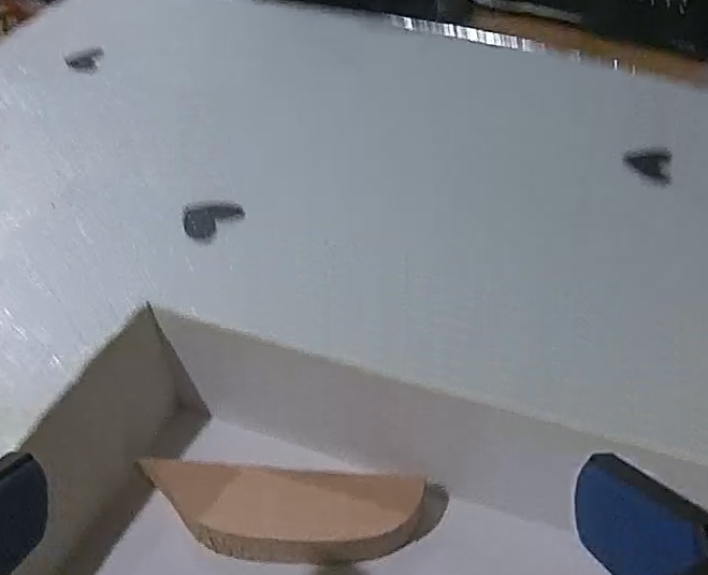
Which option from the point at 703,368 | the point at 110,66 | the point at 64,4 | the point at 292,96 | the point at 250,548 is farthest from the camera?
the point at 64,4

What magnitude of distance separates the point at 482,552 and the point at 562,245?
146 mm

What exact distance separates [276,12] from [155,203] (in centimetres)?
20.0

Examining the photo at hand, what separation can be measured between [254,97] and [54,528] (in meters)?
0.27

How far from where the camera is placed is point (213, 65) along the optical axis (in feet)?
1.48

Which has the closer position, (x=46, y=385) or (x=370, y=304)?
(x=46, y=385)

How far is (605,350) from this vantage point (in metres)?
0.28

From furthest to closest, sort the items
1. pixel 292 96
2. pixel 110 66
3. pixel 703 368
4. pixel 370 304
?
1. pixel 110 66
2. pixel 292 96
3. pixel 370 304
4. pixel 703 368

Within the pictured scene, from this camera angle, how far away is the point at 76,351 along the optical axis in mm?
296

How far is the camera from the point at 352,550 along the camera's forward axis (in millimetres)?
223

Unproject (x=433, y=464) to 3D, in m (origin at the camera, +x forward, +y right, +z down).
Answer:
(0.238, 0.024, 0.053)

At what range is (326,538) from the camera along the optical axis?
0.22m

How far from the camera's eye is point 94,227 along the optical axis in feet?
1.14

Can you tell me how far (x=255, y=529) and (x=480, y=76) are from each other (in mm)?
295

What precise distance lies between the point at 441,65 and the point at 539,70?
0.185 feet

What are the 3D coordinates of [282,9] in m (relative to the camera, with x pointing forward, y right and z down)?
(0.499, -0.046, -0.181)

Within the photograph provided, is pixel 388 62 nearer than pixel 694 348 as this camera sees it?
No

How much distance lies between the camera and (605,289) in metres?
0.31

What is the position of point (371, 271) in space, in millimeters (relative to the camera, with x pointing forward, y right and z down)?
(321, 7, -6)

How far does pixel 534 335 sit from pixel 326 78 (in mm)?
209

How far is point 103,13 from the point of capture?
515 millimetres

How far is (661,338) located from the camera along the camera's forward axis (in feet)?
0.95
